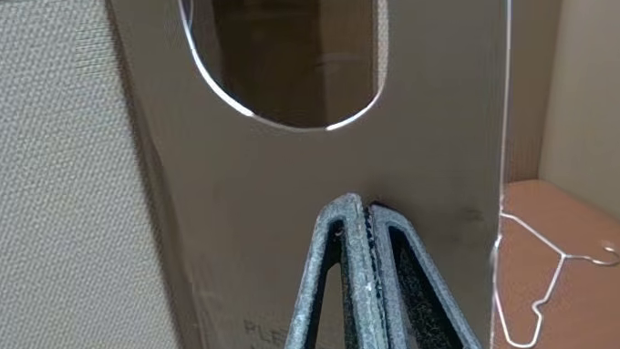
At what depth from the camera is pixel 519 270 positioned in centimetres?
82.1

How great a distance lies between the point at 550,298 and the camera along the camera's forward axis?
0.761 metres

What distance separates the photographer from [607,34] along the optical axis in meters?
0.910

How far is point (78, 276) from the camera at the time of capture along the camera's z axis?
19.9cm

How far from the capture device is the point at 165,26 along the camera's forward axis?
0.160 meters

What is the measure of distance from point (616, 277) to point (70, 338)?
2.573 feet

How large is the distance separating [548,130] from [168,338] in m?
0.974

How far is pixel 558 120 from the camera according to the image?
1.035 metres

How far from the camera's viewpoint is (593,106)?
3.146ft

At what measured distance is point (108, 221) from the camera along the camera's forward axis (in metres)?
0.198

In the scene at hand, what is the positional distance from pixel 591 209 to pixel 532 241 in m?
0.168

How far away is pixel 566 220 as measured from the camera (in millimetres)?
943

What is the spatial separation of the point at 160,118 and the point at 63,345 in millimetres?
94

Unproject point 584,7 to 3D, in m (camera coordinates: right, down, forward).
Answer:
(0.423, -0.255, 0.942)

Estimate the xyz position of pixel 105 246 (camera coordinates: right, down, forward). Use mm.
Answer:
(-69, 24, 200)

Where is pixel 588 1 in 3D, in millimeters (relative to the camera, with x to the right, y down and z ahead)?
(425, -262, 933)
